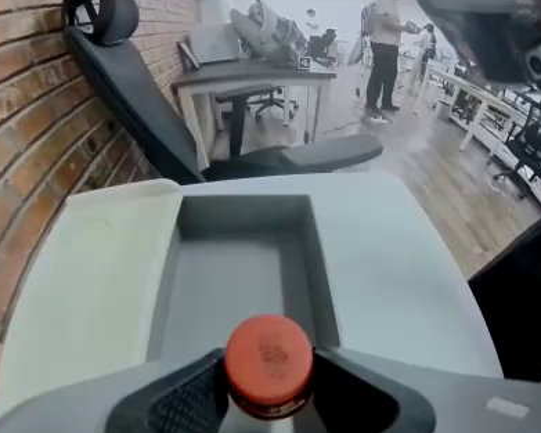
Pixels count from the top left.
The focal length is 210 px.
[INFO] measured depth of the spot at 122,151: 0.52 m
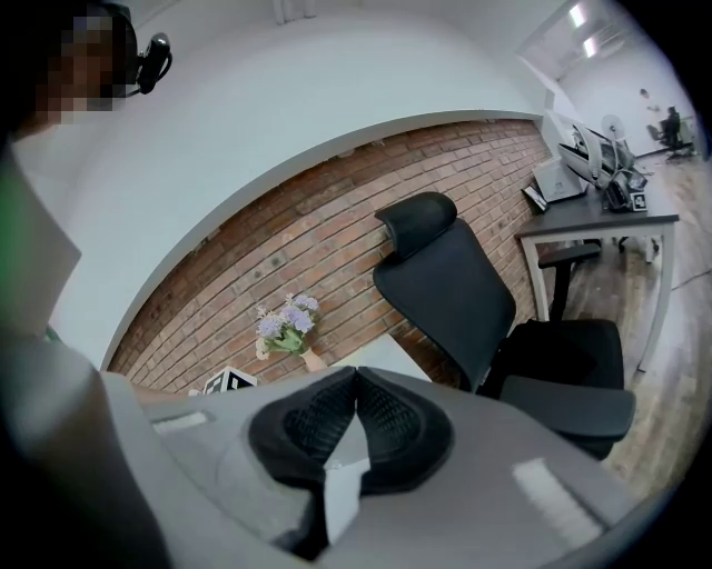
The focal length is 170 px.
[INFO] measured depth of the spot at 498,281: 0.55 m
